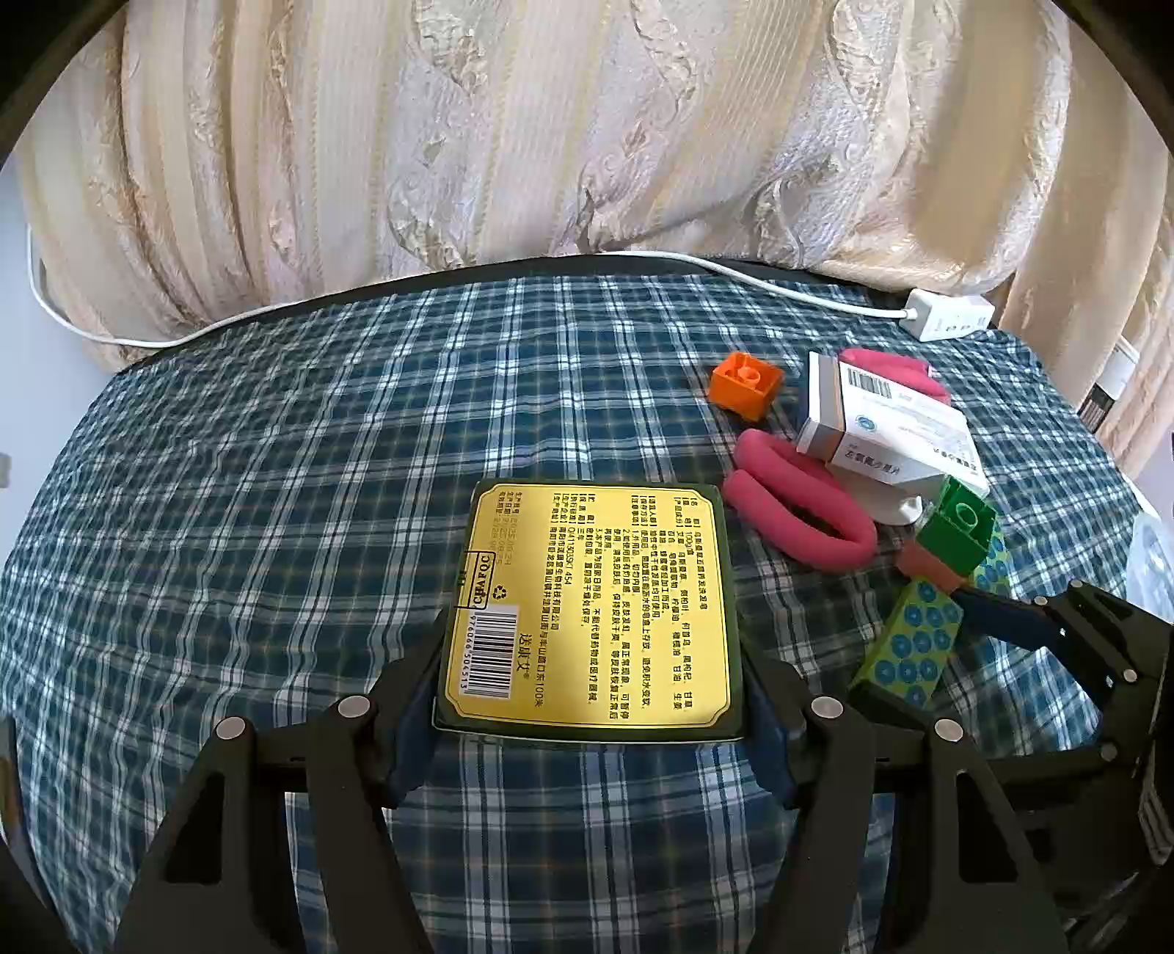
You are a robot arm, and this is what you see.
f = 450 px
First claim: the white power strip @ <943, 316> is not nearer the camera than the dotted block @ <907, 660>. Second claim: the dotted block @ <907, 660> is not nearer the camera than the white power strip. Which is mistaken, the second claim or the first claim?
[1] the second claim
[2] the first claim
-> [1]
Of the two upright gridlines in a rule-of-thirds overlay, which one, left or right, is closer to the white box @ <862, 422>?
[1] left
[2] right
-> [2]
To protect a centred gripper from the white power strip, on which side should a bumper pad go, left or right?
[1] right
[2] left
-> [1]
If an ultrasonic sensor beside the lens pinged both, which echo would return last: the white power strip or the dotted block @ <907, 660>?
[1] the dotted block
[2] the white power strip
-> [2]
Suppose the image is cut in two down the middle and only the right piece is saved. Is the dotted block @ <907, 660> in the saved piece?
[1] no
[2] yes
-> [2]
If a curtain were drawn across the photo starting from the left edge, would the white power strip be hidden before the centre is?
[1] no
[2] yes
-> [1]
